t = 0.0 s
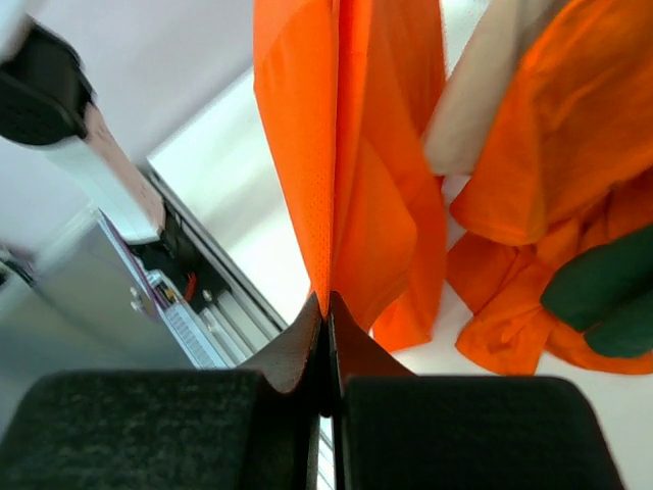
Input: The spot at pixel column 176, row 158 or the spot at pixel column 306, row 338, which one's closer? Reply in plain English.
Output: The spot at pixel column 306, row 338, by the look of it.
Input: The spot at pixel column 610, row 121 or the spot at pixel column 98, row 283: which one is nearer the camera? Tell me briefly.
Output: Closer: the spot at pixel column 610, row 121
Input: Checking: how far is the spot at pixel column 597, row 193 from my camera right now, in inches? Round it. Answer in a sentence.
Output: That's 16 inches.
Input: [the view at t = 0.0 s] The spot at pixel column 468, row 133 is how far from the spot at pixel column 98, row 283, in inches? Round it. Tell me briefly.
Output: Somewhere around 27 inches.
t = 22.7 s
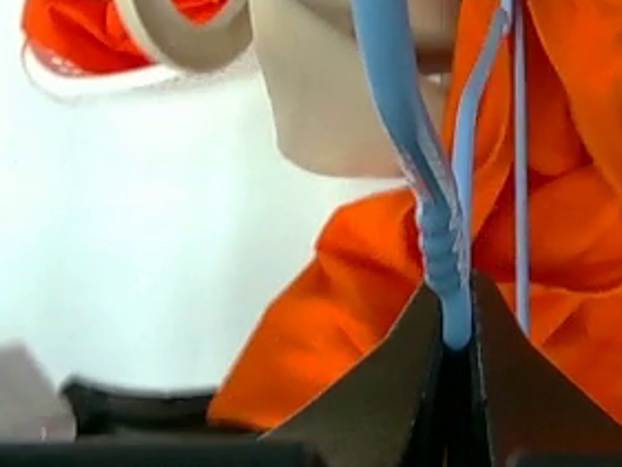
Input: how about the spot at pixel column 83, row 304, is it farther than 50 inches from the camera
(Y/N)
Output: N
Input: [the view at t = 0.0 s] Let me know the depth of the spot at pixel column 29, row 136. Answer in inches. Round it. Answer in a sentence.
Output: Its depth is about 14 inches.
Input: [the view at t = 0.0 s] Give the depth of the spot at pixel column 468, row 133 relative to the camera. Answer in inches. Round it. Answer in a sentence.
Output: It's 13 inches away.
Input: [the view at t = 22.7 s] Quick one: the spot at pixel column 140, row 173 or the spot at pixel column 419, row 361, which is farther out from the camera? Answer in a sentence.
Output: The spot at pixel column 140, row 173 is deeper.
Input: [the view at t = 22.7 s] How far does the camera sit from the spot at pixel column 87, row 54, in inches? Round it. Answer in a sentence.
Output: It's 28 inches away.
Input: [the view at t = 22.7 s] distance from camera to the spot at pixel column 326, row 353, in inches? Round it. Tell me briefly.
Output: About 14 inches from the camera.
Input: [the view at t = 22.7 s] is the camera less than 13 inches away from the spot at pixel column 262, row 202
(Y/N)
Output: N
